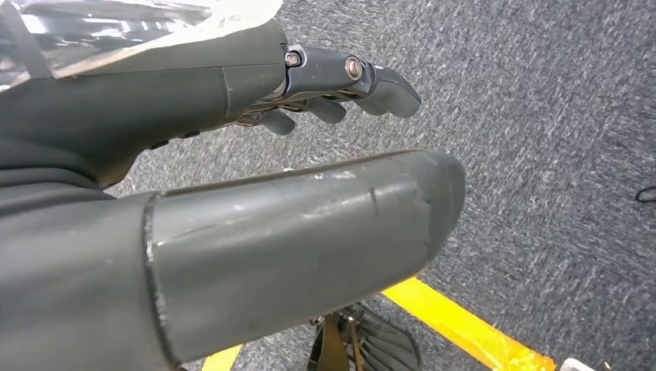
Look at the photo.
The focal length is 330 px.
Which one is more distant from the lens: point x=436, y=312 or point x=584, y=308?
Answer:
point x=436, y=312
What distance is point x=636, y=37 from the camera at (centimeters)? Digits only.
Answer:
57.3
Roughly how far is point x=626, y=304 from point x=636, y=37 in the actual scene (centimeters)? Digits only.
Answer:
45.2
